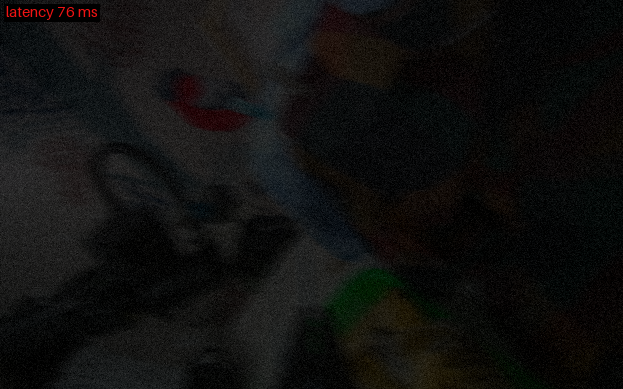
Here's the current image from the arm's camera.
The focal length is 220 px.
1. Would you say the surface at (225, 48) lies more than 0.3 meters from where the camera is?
Yes.
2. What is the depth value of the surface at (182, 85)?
0.677 meters.
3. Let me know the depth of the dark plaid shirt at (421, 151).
0.256 meters.
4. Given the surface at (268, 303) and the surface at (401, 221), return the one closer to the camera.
The surface at (401, 221).
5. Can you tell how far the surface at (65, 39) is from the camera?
0.536 meters.
